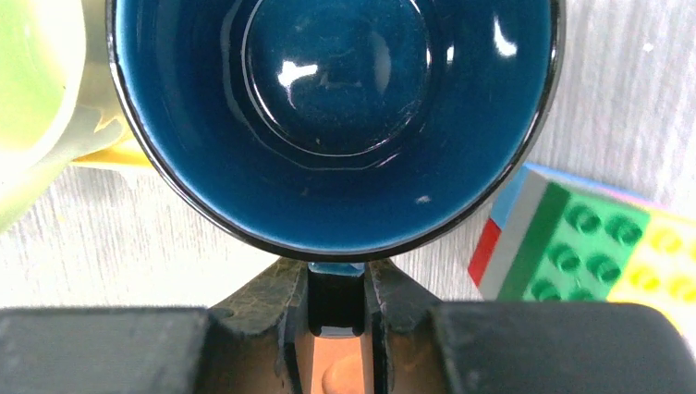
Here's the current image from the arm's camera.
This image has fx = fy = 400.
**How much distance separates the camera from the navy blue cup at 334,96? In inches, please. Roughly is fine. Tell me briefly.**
About 6 inches.

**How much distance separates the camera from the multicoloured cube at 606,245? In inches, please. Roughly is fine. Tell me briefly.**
About 6 inches.

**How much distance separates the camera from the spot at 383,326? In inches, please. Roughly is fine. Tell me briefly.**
About 3 inches.

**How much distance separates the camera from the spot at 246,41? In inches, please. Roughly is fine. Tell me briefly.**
About 6 inches.

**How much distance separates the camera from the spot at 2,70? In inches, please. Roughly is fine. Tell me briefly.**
About 6 inches.

